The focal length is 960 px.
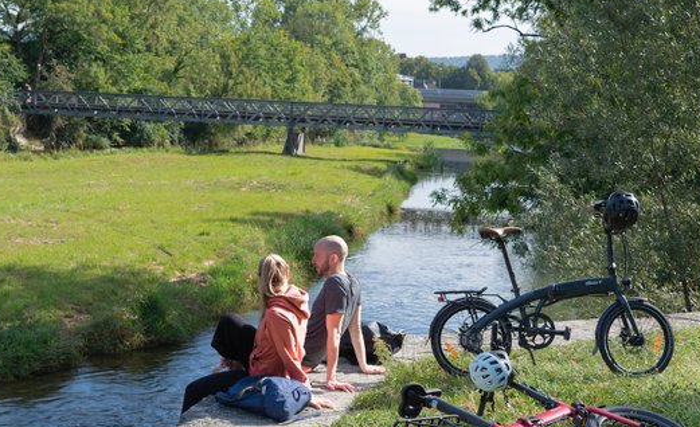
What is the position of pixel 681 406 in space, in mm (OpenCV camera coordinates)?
(2447, 1423, 7157)

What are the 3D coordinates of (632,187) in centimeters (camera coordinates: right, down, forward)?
(474, -44, 1633)

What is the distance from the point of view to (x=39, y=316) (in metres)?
16.2

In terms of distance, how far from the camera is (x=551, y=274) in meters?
17.4

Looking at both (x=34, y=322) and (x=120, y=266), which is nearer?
(x=34, y=322)

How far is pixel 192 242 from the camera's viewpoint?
2454 cm

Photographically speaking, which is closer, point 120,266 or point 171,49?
point 120,266

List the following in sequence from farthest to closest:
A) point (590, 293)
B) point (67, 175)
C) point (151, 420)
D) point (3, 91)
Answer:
point (3, 91) > point (67, 175) > point (151, 420) > point (590, 293)

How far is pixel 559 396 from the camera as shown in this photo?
774 cm

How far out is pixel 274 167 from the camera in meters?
52.9

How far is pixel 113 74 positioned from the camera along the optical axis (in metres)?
62.8

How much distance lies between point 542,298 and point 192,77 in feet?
206

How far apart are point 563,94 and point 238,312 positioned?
7.73 meters

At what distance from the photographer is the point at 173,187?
1498 inches

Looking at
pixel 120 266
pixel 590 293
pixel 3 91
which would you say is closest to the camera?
pixel 590 293

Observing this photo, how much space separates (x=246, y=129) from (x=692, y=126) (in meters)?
57.0

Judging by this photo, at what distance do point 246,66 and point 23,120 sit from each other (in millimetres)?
20799

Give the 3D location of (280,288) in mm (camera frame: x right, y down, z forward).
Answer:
(-597, 637, 8191)

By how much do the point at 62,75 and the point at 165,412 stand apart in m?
51.6

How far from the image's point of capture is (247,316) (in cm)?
1908

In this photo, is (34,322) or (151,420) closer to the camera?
(151,420)

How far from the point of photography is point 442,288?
23.1 m

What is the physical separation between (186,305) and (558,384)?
11.6 metres
